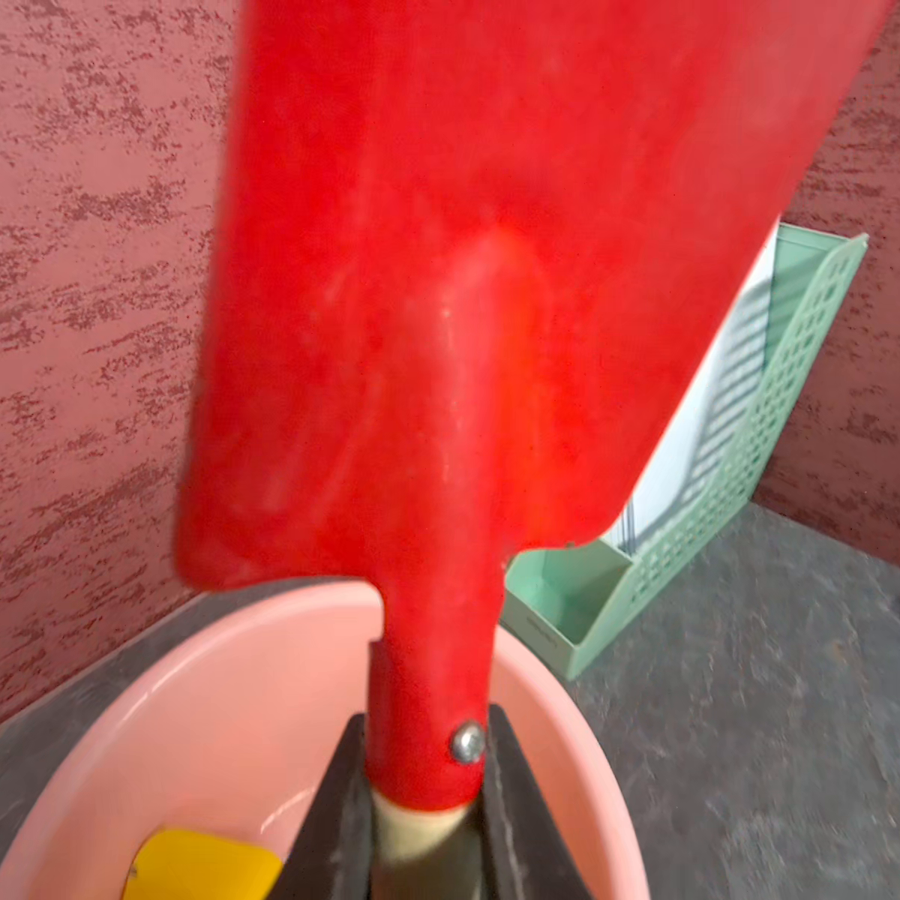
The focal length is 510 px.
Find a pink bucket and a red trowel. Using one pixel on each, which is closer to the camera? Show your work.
Pink bucket: at (208, 751), depth ≈ 24.3 cm
Red trowel: at (508, 185), depth ≈ 5.4 cm
Comparison: 5.4 < 24.3
Answer: red trowel
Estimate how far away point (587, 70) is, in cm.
5.0
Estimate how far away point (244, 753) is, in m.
0.260
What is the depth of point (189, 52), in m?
0.332
